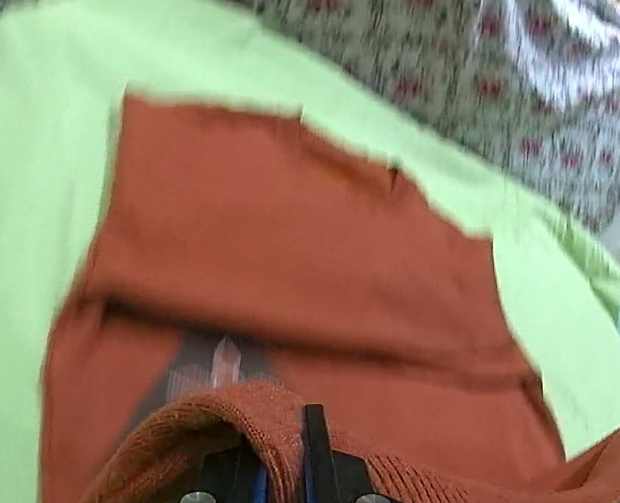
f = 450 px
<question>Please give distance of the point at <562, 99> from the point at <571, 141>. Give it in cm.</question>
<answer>About 10.6 centimeters</answer>
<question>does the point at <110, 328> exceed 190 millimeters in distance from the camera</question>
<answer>Yes</answer>
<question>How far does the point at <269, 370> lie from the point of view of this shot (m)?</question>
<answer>About 0.282 meters</answer>
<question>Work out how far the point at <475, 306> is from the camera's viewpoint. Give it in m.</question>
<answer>About 0.476 meters</answer>
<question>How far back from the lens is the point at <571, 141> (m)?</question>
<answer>About 0.715 meters</answer>
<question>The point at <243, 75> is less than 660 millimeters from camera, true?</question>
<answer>Yes</answer>
